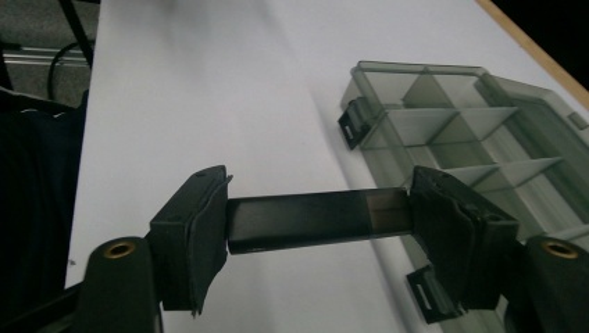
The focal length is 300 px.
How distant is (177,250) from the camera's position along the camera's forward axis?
0.199 feet

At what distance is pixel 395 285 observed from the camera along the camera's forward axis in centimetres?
17.3

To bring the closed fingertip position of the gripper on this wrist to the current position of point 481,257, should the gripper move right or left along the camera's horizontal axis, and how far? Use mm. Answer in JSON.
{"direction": "right", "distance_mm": 29}

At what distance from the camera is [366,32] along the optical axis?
13.02 inches

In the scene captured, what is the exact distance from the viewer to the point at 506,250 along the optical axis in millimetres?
61

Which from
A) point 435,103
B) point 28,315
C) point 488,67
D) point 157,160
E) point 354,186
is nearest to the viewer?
point 28,315

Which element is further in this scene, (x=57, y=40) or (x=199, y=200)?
(x=57, y=40)

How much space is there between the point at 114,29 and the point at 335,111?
186mm

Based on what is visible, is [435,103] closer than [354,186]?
No

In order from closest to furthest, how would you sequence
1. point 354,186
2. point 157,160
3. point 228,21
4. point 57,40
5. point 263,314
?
point 263,314 → point 157,160 → point 354,186 → point 228,21 → point 57,40

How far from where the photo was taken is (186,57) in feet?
0.78

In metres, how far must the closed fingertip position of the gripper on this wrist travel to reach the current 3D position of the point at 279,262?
0.07

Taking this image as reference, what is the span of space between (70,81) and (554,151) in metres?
1.27

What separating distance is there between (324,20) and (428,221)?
29.7 cm

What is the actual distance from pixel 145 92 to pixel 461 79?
25.6 centimetres

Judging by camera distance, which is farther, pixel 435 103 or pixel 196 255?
pixel 435 103

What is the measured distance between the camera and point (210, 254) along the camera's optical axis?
0.236 ft

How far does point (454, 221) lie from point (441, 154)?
183 mm

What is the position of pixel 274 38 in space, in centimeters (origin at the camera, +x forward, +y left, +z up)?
(28.1, 1.8, 12.0)

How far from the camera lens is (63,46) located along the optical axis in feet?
3.57

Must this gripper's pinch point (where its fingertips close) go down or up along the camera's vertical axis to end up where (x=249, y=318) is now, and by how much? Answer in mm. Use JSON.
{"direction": "down", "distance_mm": 67}

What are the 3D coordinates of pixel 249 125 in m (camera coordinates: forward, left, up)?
(0.214, 0.032, 0.029)

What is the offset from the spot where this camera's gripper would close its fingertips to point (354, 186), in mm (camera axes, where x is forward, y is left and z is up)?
(94, -33, -7)

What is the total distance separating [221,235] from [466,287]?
0.192ft

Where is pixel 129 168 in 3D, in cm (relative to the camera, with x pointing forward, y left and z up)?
(17.4, 9.5, -0.1)

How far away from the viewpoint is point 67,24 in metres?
1.16

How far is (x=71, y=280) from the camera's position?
136mm
